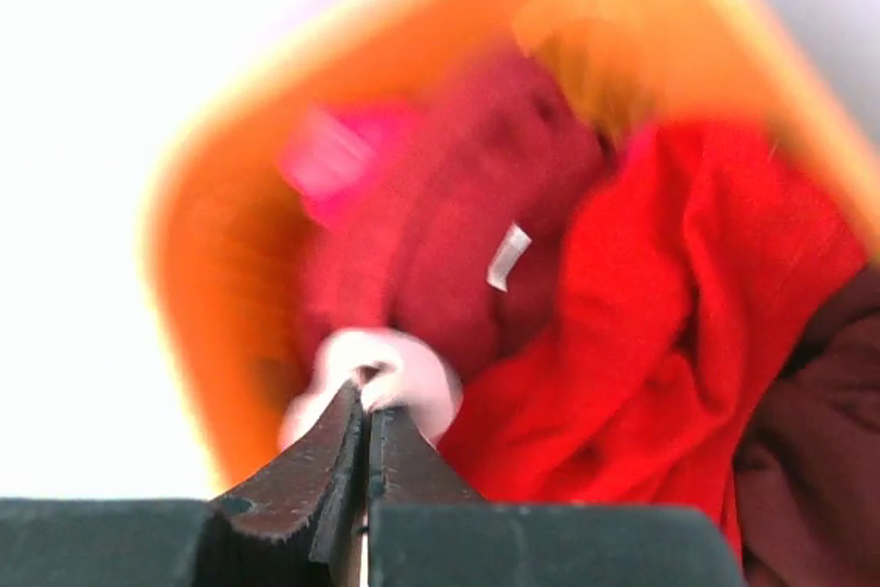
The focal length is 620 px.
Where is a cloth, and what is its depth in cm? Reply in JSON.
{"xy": [497, 159], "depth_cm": 25.8}
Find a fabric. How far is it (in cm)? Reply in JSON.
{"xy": [809, 455], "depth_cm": 21.2}
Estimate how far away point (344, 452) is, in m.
0.097
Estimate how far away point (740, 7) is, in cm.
23.2
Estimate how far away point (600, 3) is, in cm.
27.7
